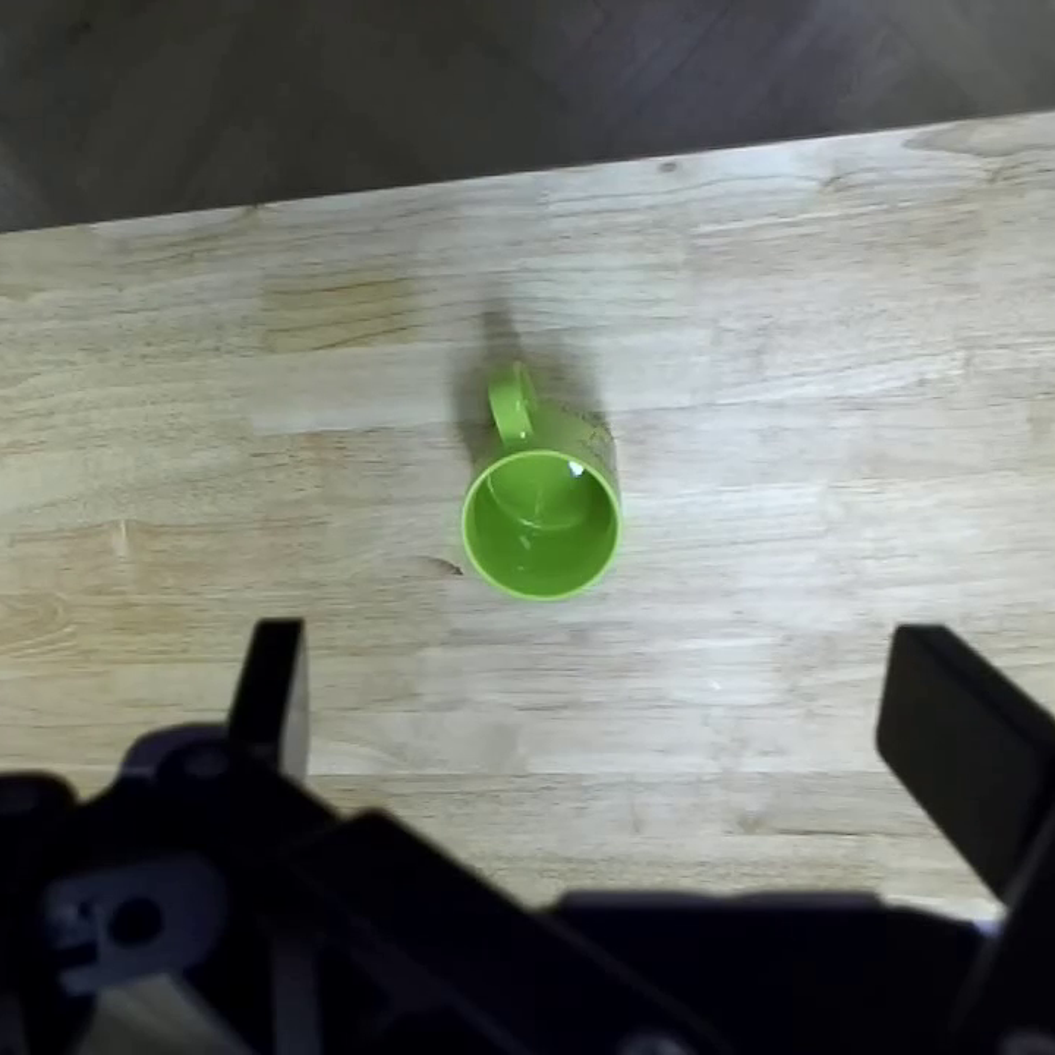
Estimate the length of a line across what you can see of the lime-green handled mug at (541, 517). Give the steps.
Real size: about 11.2 cm
Edge pixels: (524, 598), (565, 407)
Size in pixels = sqrt((565 - 524)^2 + (598 - 407)^2) = 195 px
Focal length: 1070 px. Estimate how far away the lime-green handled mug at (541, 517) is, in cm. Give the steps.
Depth = focal length * real size / size in pixels = 1070 * 11.2 / 195 = 61.5 cm
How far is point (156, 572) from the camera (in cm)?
72.7
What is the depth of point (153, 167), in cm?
144.6
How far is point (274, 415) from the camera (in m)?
0.669
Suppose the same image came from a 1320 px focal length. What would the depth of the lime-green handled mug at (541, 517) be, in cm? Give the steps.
Depth = focal length * real size / size in pixels = 1320 * 11.2 / 195 = 75.8 cm
